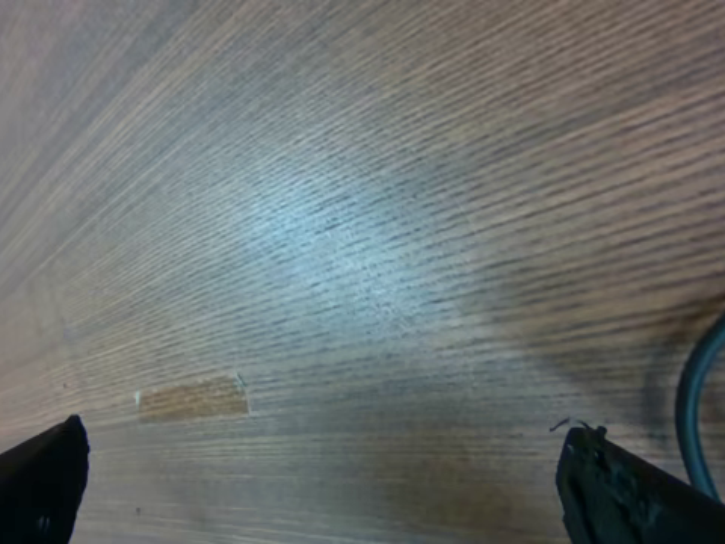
true distance the point at (21, 378) to the point at (256, 62): 30 cm
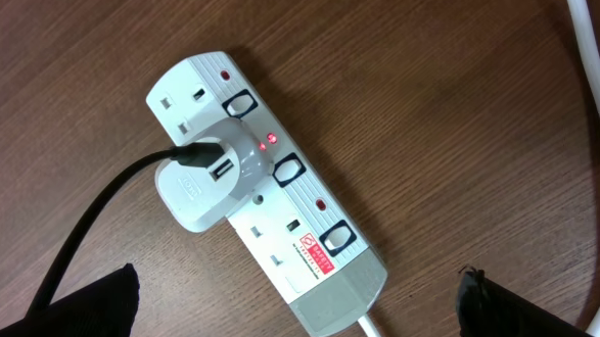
true distance the point at (371, 14) to the point at (502, 127): 11 cm
